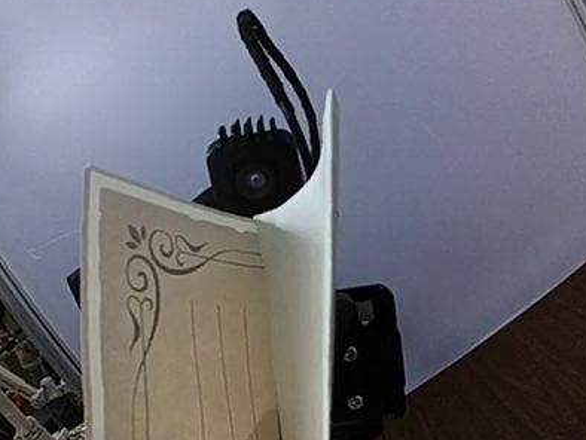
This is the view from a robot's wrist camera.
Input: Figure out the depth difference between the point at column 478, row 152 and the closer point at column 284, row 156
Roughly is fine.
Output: About 53 cm.
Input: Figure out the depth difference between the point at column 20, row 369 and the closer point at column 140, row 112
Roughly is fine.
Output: About 51 cm.
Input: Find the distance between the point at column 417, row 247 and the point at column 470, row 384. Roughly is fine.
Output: About 22 cm.
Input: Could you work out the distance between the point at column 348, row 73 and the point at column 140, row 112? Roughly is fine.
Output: About 30 cm.
